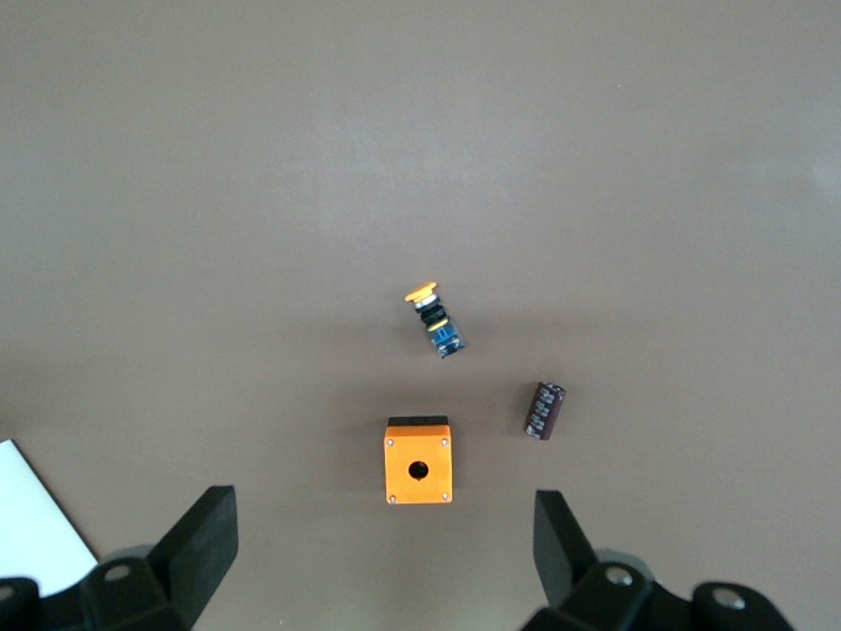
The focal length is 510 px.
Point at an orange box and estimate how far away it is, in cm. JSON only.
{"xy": [418, 441], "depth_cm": 54.7}
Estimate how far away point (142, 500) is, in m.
0.62
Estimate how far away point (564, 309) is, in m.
0.58
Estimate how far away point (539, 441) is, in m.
0.61
